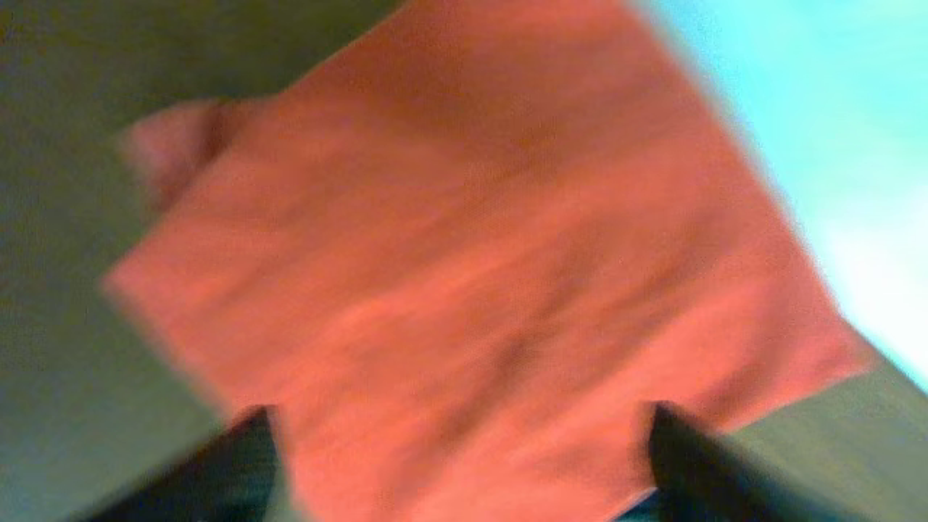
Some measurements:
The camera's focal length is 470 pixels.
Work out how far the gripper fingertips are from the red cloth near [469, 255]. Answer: That's about 8.4 cm.
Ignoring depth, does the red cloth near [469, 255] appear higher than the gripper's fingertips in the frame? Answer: Yes.
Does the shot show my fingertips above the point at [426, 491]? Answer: Yes.
